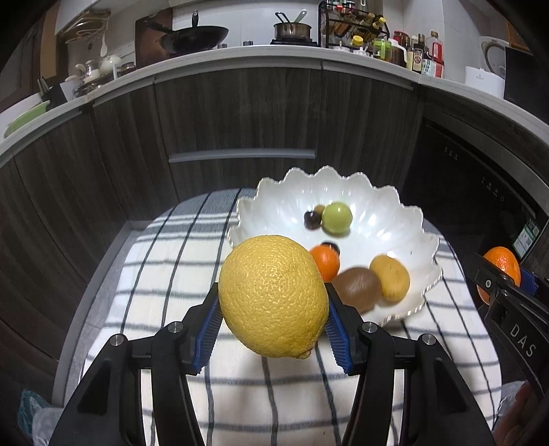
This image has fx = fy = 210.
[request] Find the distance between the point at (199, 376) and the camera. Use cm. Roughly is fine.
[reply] 18
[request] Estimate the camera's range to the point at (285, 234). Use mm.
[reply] 326
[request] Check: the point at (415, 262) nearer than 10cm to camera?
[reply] no
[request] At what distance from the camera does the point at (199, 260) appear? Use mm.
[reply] 297
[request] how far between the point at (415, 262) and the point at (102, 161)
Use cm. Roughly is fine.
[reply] 118
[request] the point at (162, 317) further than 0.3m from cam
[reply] no
